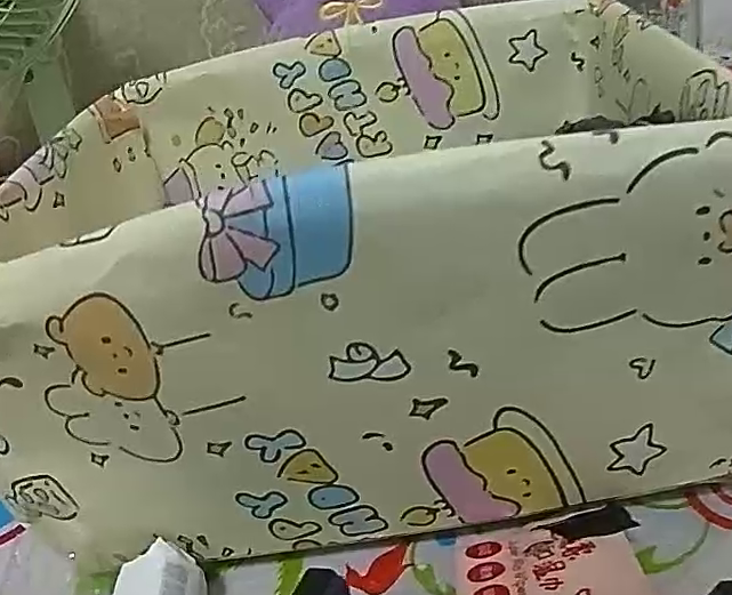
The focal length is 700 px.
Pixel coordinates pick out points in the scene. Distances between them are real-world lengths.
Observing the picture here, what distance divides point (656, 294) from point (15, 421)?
13.9 cm

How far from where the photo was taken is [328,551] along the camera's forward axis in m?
0.17

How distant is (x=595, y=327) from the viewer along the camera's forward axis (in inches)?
5.02

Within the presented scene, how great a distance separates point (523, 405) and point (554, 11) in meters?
0.16

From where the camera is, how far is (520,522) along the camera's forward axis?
0.16 meters

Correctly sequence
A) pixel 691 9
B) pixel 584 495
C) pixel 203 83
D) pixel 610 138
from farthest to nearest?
pixel 691 9 > pixel 203 83 > pixel 584 495 > pixel 610 138

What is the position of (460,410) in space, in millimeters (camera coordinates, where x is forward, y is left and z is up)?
(139, -19, -23)

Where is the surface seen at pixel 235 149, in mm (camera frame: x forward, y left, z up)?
(266, 51, 58)

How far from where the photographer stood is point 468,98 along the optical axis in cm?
25.0

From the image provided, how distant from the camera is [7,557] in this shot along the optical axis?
0.20 m

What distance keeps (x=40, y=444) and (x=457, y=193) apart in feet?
0.36

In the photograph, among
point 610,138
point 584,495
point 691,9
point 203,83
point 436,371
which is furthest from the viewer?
point 691,9

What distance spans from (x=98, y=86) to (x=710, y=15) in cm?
56.2

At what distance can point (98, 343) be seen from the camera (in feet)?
0.42

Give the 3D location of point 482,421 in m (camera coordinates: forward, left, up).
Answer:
(0.141, -0.024, -0.025)

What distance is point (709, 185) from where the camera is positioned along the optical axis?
0.11 m

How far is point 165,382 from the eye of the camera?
134 mm

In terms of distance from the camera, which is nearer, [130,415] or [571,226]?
[571,226]

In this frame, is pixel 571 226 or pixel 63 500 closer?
pixel 571 226

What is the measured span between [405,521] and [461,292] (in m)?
0.07

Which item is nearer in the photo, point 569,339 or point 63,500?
point 569,339

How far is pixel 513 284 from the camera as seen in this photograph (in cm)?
12.3

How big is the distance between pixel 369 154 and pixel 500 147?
0.15 m
